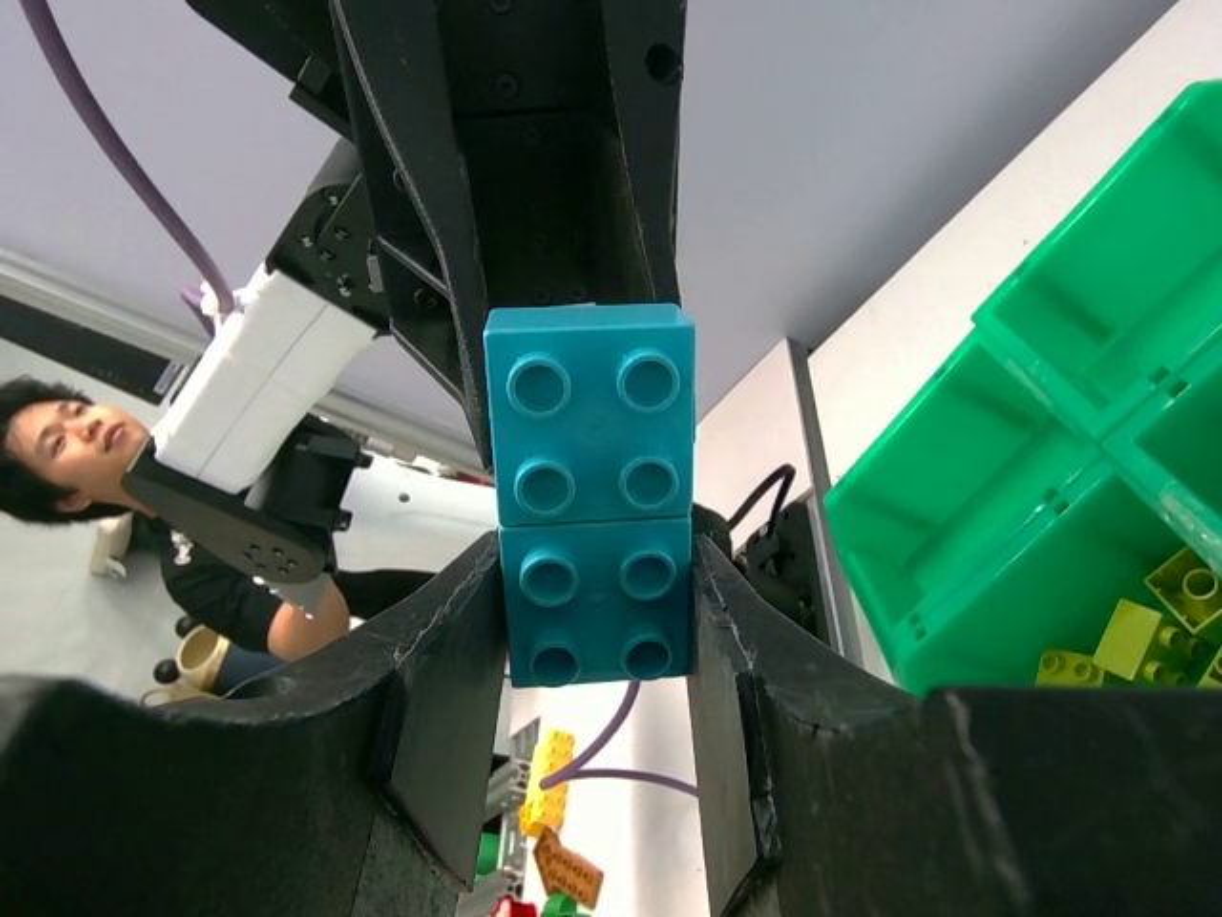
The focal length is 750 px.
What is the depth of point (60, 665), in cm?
216.0
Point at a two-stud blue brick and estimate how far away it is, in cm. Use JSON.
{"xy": [592, 400], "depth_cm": 11.4}
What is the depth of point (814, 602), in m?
0.551
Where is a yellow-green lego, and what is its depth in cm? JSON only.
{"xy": [1148, 648], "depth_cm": 31.4}
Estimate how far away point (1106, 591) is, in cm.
34.6
